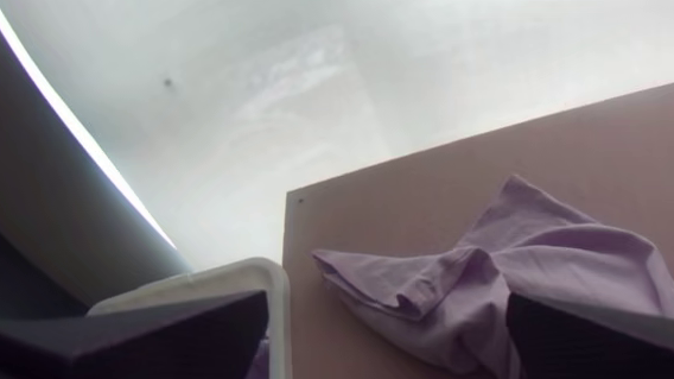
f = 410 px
**Question:** For point (x=621, y=201) and point (x=74, y=84), whose distance to the camera is larger?
**Answer:** point (x=74, y=84)

**Question:** Is point (x=663, y=213) nearer the camera than point (x=584, y=311), or is it the reverse?
**Answer:** point (x=584, y=311)

**Question:** Could you estimate how far point (x=147, y=126) is from the camera in centimeters?
**Answer:** ~66.4 cm

**Question:** Tell me how far it is between point (x=663, y=213) and point (x=74, y=84). (Unit: centimeters)
**Answer:** ~88.0 cm

**Question:** camera to point (x=462, y=285) distance pls
(Unit: centimeters)
**Answer:** ~33.3 cm

**Question:** Work out how far point (x=48, y=223) is from the camera's viewpoint. (Unit: centimeters)
**Answer:** ~84.7 cm

